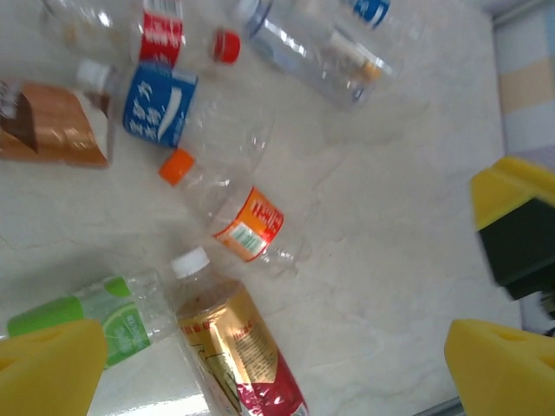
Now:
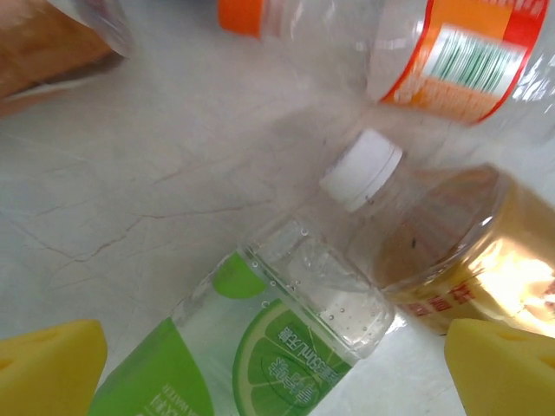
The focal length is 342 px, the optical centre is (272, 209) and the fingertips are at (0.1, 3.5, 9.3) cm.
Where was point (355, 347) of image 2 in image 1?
[155, 333]
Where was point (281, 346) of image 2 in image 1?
[125, 322]
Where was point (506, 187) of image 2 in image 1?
[240, 290]
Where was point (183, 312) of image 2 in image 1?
[84, 294]
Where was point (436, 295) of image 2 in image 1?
[197, 324]
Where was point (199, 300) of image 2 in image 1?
[96, 291]
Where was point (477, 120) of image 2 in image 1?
[246, 260]
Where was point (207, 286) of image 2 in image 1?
[101, 286]
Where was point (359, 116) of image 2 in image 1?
[201, 235]
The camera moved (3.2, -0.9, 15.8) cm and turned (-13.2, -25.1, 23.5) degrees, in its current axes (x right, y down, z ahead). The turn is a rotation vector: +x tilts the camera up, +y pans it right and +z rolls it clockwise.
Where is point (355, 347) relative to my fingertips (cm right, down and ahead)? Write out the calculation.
Same point in image 1: (155, 333)
Lens distortion: small
With the camera's turn undone = (155, 333) rotated by (13.2, 25.1, -23.5) degrees = (347, 252)
Parallax in y = 252 - 347 = -95 px
Pixels from centre = 252 - 209 = 43 px
Depth = (focal length × move down - pixels from centre × move ahead) / parallax = (342 × (-0.9) - 43 × 15.8) / (-95) = (-307.8 - 679.4) / (-95) = -987.2 / (-95) = 10.4 cm
Right of the camera = (x - centre x) × depth / focal length = (355 - 272) × 10.4 / 342 = 2.5 cm
Down from the camera = (y - centre y) × depth / focal length = (347 - 209) × 10.4 / 342 = 4.2 cm
From the fingertips = (right, down, depth) - fingertips = (2.5, 4.2, 10.4) - (0.1, 3.5, 9.3) = (2.4, 0.7, 1.1) cm
Between the fingers? maybe
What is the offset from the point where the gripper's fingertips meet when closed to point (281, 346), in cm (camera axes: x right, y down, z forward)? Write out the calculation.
Same point in image 1: (125, 322)
Lens distortion: small
With the camera's turn undone = (125, 322) rotated by (13.2, 25.1, -23.5) degrees = (318, 251)
Parallax in y = 251 - 346 = -95 px
Pixels from centre = 251 - 209 = 42 px
Depth = (focal length × move down - pixels from centre × move ahead) / parallax = (342 × (-0.9) - 42 × 15.8) / (-95) = (-307.8 - 663.6) / (-95) = -971.4 / (-95) = 10.2 cm
Right of the camera = (x - centre x) × depth / focal length = (281 - 272) × 10.2 / 342 = 0.3 cm
Down from the camera = (y - centre y) × depth / focal length = (346 - 209) × 10.2 / 342 = 4.1 cm
From the fingertips = (right, down, depth) - fingertips = (0.3, 4.1, 10.2) - (0.1, 3.5, 9.3) = (0.2, 0.6, 0.9) cm
Between the fingers? maybe
